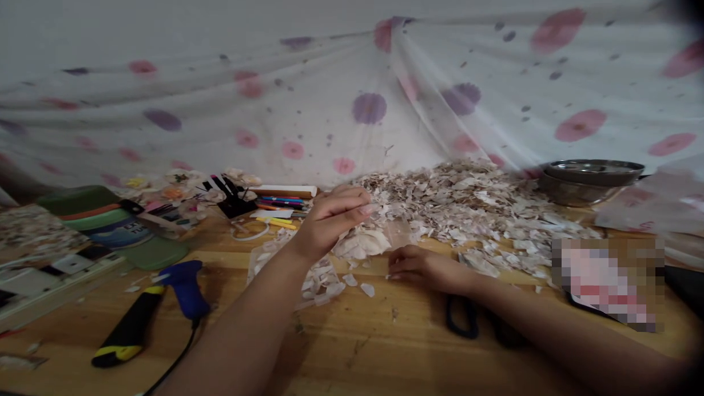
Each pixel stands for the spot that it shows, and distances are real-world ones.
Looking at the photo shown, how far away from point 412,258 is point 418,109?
468 mm

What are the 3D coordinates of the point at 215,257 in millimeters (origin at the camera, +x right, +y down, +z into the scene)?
(-308, 179, 418)

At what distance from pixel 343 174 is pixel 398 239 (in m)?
0.344

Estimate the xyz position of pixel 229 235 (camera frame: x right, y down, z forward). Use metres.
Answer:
(-0.321, 0.133, 0.483)

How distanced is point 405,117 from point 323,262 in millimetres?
508

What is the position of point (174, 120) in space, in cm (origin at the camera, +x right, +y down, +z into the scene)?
(-53.7, -31.1, 56.5)

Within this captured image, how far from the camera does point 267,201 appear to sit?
62.3cm

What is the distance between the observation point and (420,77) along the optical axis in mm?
402

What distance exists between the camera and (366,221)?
472mm

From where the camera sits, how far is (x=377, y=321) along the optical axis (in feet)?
0.842

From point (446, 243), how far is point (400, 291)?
170 mm

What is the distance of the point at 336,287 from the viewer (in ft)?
1.005

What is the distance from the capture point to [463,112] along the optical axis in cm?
44.0

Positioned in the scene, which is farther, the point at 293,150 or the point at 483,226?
the point at 293,150

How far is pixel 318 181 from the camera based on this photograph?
0.664 m

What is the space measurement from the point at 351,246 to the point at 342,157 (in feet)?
1.614

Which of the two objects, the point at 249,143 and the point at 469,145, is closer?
the point at 469,145

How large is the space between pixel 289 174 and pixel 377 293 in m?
0.554

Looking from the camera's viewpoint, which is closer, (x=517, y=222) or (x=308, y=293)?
(x=308, y=293)

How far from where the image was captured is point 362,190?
0.195 metres

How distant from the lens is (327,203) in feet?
0.558

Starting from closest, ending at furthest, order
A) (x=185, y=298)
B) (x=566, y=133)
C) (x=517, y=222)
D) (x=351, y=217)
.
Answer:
(x=351, y=217) → (x=185, y=298) → (x=517, y=222) → (x=566, y=133)

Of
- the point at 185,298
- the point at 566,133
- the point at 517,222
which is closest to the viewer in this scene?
the point at 185,298
